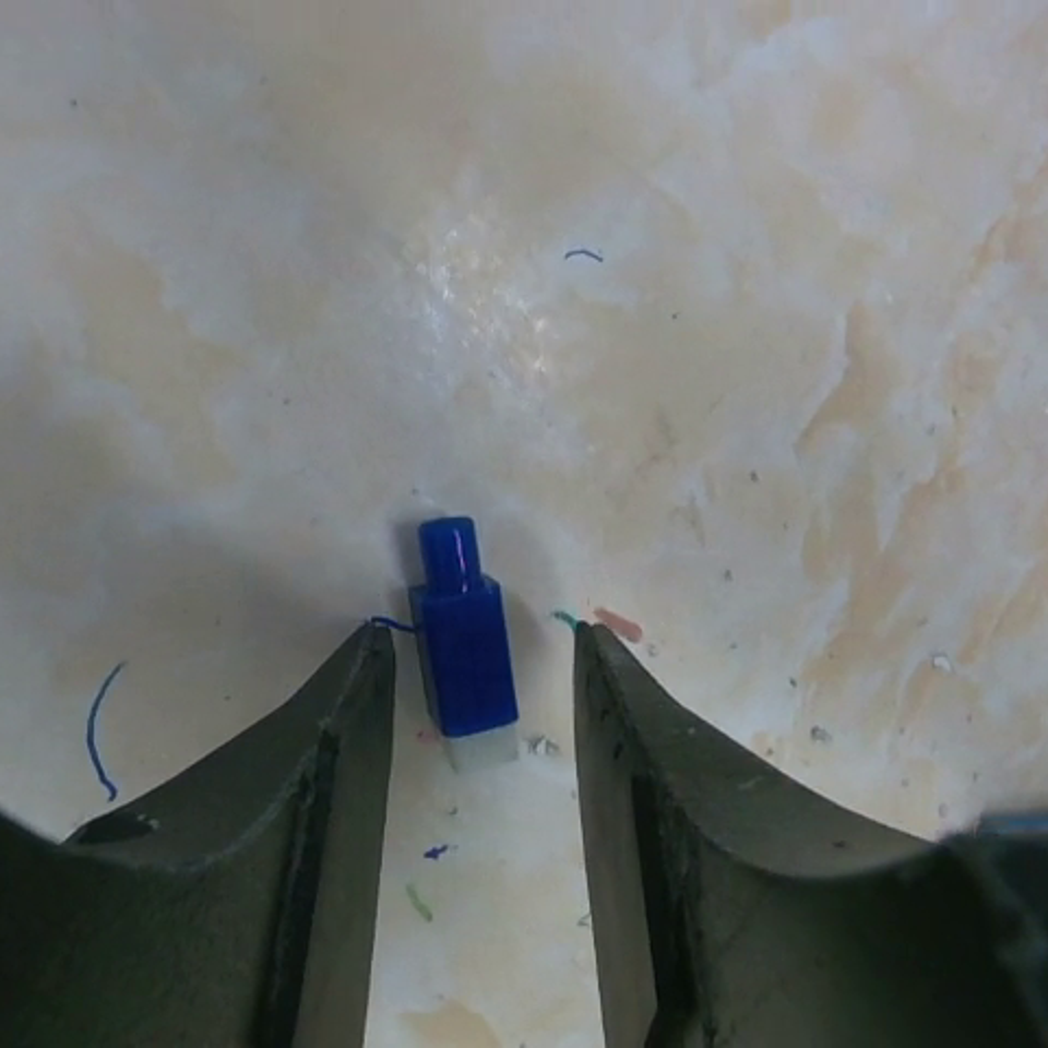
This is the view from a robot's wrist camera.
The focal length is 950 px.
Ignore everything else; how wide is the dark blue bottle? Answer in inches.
0.5
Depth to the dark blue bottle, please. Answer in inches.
5.9
